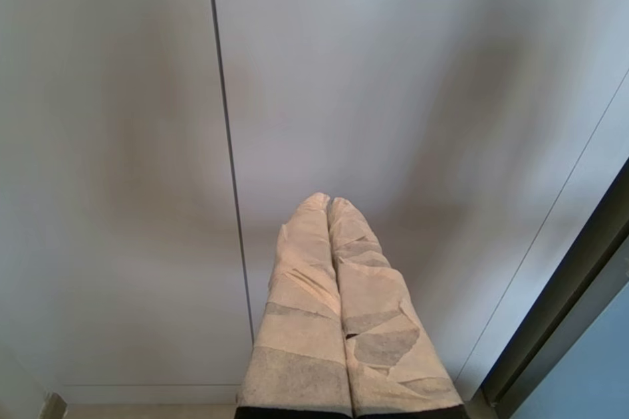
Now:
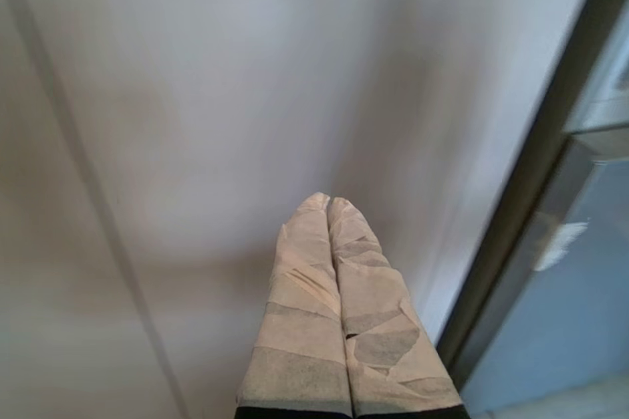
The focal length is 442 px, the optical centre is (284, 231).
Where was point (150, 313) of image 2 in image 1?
[249, 257]
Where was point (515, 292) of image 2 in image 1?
[604, 299]
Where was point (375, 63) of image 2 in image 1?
[503, 47]
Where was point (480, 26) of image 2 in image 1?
[617, 19]
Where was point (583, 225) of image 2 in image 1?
out of view
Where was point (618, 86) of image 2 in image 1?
out of view
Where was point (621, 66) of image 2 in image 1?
out of view
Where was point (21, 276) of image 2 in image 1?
[155, 203]
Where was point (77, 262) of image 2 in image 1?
[202, 198]
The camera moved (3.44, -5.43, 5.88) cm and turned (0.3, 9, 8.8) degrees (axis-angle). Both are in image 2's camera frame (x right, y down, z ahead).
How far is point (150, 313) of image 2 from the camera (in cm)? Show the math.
Same point in image 1: (249, 257)
Lens distortion: small
Without the rotation = (249, 257) rotated by (-0.3, -9, -8.8) degrees = (183, 271)
Shift in y = 271 - 313 = -42 px
Pixels from centre = 271 - 231 = 40 px
Depth = (focal length * move down - pixels from centre * move ahead) / shift = (442 * (-5.43) - 40 * 5.88) / (-42) = (-2400.06 - 235.2) / (-42) = -2635.26 / (-42) = 62.7 cm
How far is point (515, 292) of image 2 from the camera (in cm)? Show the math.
Same point in image 1: (604, 299)
Lens distortion: small
Without the rotation = (604, 299) rotated by (-0.3, -9, -8.8) degrees = (515, 255)
Shift in y = 255 - 292 = -37 px
Pixels from centre = 255 - 231 = 24 px
Depth = (focal length * move down - pixels from centre * move ahead) / shift = (442 * (-5.43) - 24 * 5.88) / (-37) = (-2400.06 - 141.12) / (-37) = -2541.18 / (-37) = 68.7 cm
